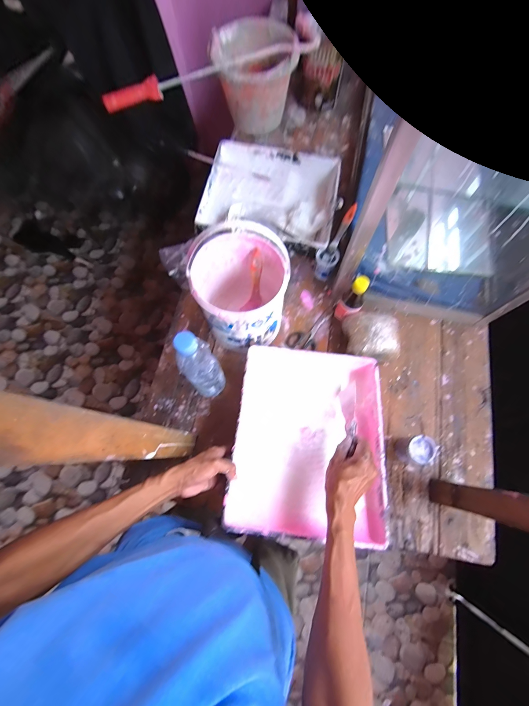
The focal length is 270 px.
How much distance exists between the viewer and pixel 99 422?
0.841ft

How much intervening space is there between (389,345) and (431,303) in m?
0.180

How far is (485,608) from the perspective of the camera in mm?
907

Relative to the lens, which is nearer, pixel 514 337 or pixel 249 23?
pixel 249 23

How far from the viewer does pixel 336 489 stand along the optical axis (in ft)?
1.279

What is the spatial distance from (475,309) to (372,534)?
0.616 meters

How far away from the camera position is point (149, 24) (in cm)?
103.3

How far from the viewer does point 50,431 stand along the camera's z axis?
0.661 feet

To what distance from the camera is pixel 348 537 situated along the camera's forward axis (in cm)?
35.3

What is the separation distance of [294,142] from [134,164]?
0.943 metres

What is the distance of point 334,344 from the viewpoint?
680 millimetres

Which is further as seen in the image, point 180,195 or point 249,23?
point 180,195

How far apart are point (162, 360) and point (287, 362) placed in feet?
1.007

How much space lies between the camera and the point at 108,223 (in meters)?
1.847

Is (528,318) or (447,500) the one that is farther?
(528,318)

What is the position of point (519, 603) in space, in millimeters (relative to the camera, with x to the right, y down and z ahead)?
(864, 850, 795)

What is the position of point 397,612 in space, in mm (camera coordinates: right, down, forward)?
(577, 1125, 1037)

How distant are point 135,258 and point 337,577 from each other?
6.029ft

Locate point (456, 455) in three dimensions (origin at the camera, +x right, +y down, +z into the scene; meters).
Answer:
(0.442, 0.238, 0.578)

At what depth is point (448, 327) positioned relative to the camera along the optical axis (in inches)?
27.21

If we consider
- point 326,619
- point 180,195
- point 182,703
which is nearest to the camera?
point 182,703

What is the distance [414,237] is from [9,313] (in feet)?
6.965

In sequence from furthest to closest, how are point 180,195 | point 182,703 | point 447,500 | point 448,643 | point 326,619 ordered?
point 180,195, point 448,643, point 447,500, point 326,619, point 182,703
